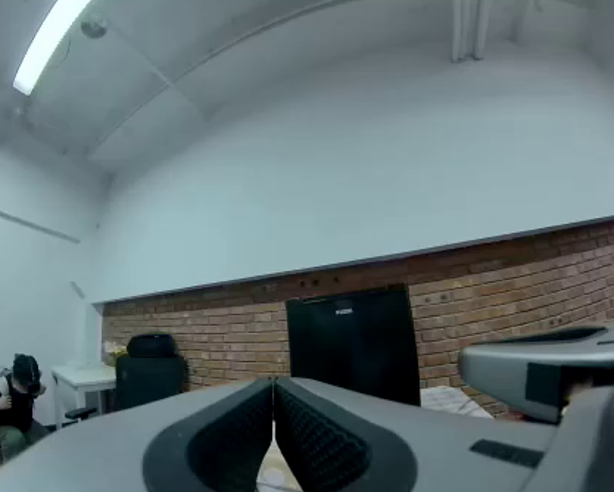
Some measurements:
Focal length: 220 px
depth of the fridge @ <352, 343>
I need it in centimetres. Digits only. 67
The surface at <187, 137> is how far from the camera? I need it in centimetres. Digits only. 189
Check whether the surface at <389, 324> lies at a greater depth than the surface at <184, 148>. Write 1 for yes and 0 for no. 0
Tell me the distance from the viewpoint to the surface at <271, 127>. I need it in centimetres. Digits only. 156
distance camera the surface at <295, 114>
I need it in centimetres. Digits only. 154
